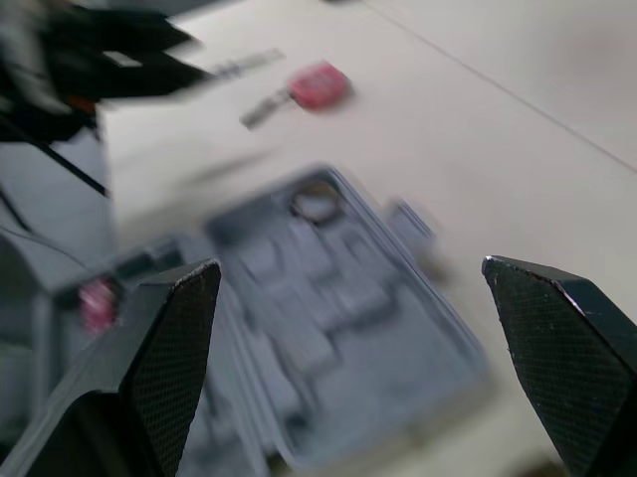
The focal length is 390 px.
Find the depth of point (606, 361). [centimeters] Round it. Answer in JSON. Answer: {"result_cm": 6}
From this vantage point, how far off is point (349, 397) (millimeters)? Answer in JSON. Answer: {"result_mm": 220}
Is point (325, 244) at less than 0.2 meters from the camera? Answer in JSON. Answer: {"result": false}
